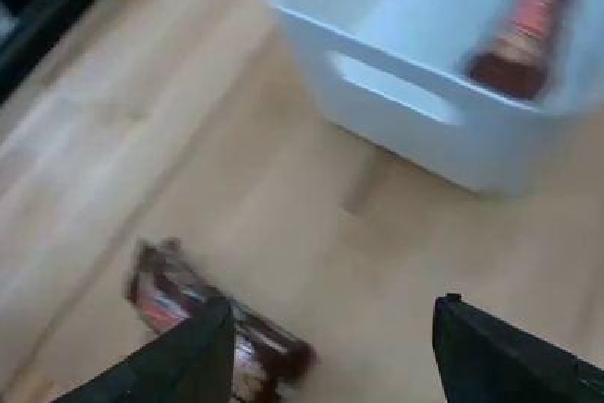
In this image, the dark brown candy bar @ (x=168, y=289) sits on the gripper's left.
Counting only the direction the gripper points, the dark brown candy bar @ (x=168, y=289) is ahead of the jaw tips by 10.5 cm.
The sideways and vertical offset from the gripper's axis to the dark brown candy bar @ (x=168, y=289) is 6.7 cm to the left and 4.5 cm down.
